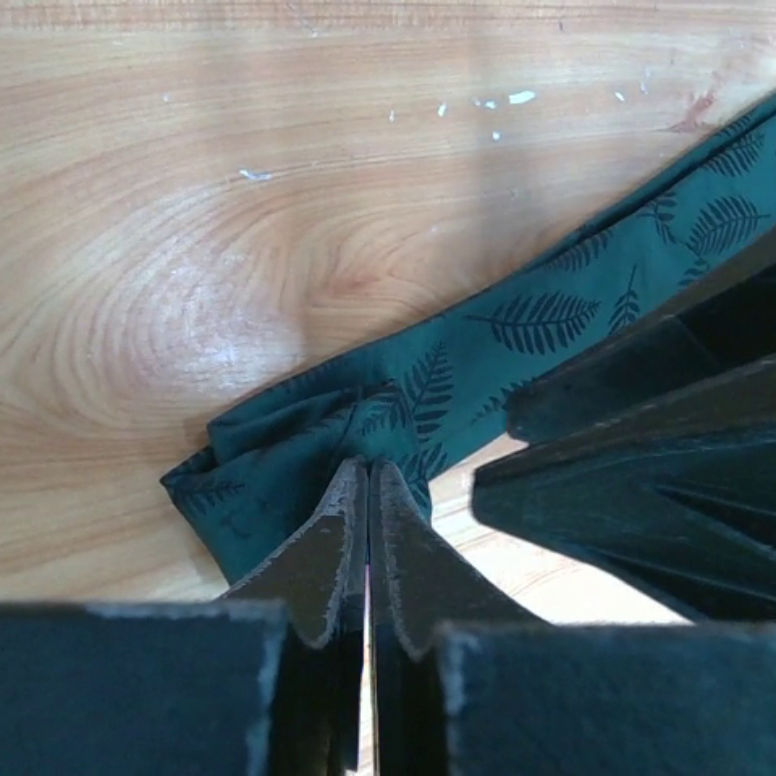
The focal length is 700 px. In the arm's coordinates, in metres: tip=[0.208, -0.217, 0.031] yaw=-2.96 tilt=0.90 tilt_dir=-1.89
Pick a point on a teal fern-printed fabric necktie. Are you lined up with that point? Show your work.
Teal fern-printed fabric necktie: at (400, 403)
Spot straight below the gripper: (318, 454)
Error right in the picture ≈ 0.015 m
Error up in the picture ≈ 0.014 m
Picture right, in the arm's axes = (cos(yaw), sin(yaw)) = (cos(-2.96), sin(-2.96)) = (-0.984, -0.181)
Picture up, in the arm's axes = (-sin(yaw), cos(yaw)) = (0.181, -0.984)
Move = error right × picture right + error up × picture up = 0.015 × (-0.984, -0.181) + 0.014 × (0.181, -0.984) = (-0.012, -0.016) m
New position = tip + move = (0.208, -0.217) + (-0.012, -0.016) = (0.196, -0.233) m
Distance to move = √((-0.012)² + (-0.016)²) = 0.02000 m
Lined up (within 0.02 m)? 0.02000 ≥ 0.02, so no
